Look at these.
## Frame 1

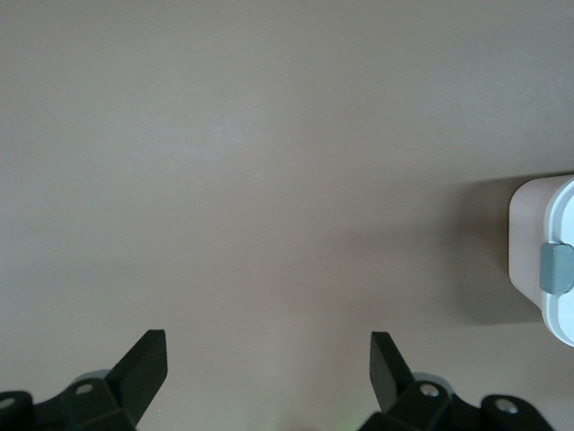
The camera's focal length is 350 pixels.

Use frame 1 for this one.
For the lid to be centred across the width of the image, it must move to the left.
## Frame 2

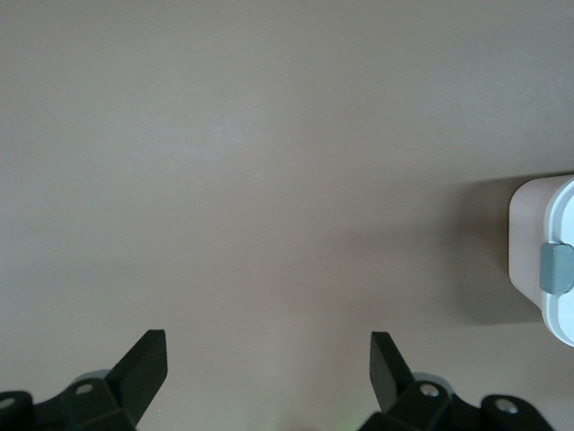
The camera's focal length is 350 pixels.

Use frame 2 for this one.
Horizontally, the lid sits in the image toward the right.
